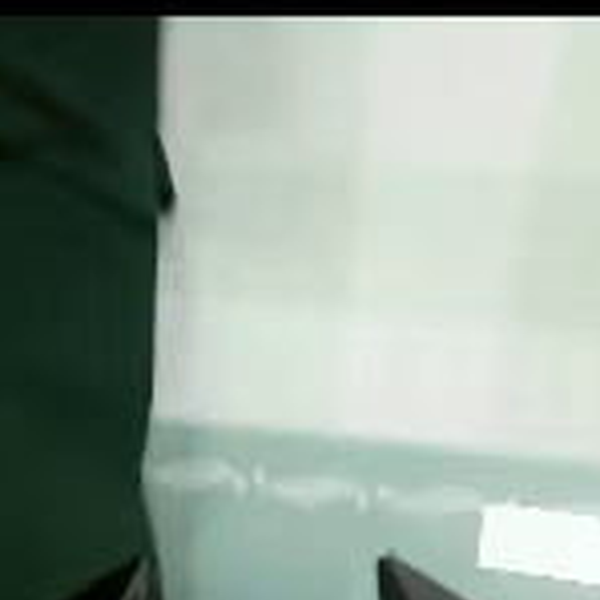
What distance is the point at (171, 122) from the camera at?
The depth is 22.5cm.
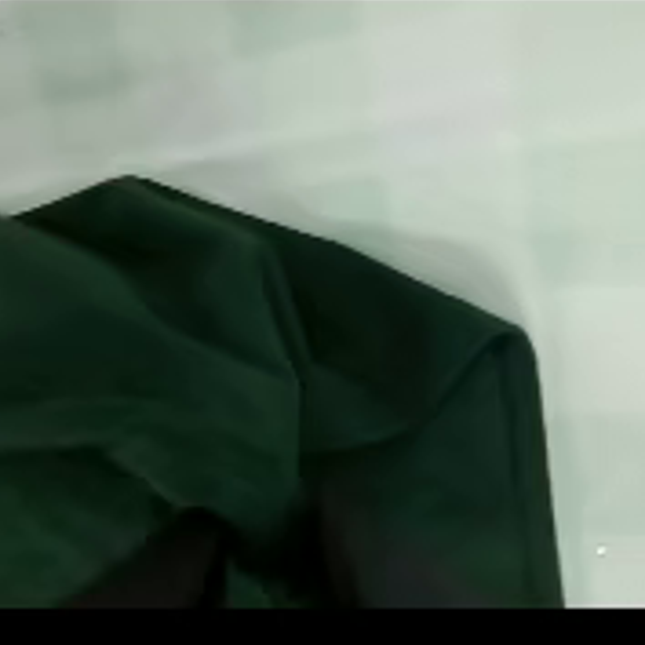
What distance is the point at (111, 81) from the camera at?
The depth is 26.5cm.
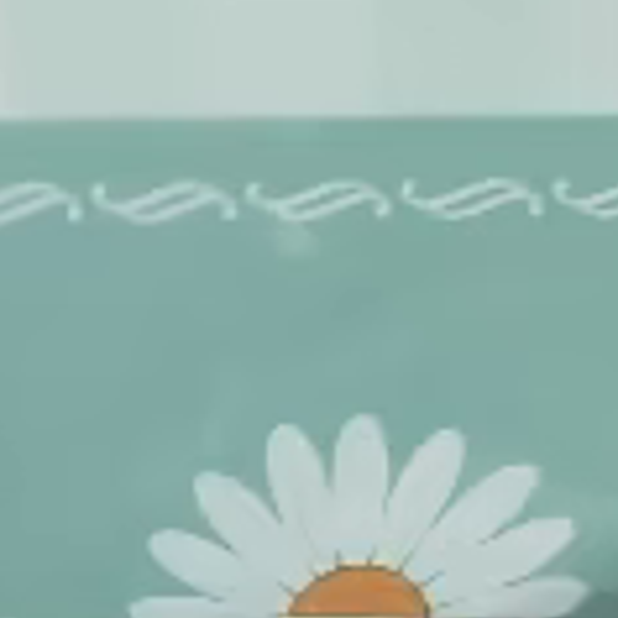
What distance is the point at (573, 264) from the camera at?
The depth is 29.4cm.
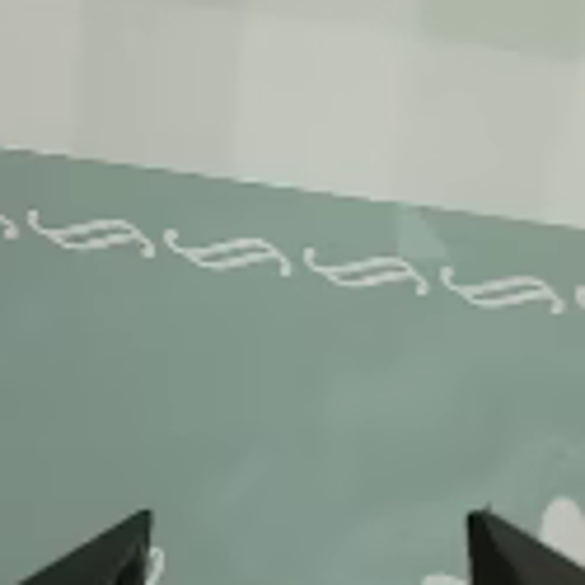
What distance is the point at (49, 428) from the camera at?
The depth is 29.2cm.
